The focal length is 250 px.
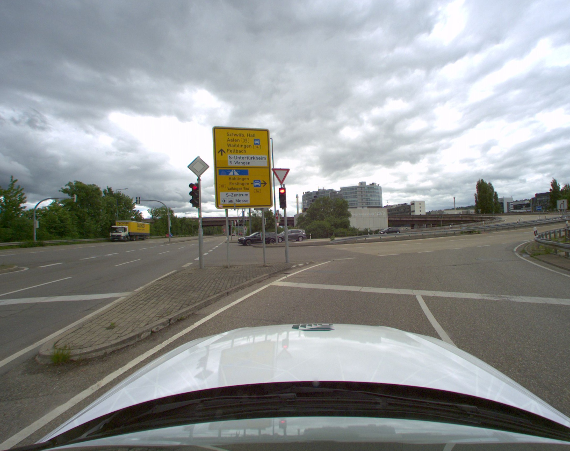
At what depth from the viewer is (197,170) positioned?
10.4m

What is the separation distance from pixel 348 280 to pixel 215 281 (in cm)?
374

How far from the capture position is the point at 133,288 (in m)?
7.37

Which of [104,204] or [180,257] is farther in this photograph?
[104,204]

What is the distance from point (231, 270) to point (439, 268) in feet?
25.1

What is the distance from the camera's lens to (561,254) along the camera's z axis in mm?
10132

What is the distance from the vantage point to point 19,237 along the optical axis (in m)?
33.1

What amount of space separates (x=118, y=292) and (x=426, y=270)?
9209 mm

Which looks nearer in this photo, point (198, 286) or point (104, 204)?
point (198, 286)

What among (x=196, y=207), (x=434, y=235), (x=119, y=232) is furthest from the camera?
(x=119, y=232)

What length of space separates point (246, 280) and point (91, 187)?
52.2 metres

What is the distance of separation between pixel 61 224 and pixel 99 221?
9269 mm

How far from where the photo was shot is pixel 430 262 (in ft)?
33.2

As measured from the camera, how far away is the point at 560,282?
596 centimetres

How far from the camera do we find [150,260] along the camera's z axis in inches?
589

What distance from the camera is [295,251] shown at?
18512mm

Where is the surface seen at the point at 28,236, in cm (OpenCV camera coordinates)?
(-3197, 134, 3492)

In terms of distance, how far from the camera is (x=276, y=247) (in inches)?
928

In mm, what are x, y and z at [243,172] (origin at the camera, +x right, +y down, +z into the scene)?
(-1640, -2115, 10430)

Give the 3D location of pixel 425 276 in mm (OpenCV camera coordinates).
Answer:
(4325, 1530, 7282)

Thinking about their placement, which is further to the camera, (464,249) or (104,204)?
(104,204)

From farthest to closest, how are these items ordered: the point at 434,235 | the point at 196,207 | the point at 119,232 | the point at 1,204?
the point at 119,232, the point at 1,204, the point at 434,235, the point at 196,207

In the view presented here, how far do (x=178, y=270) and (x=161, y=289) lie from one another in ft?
14.9
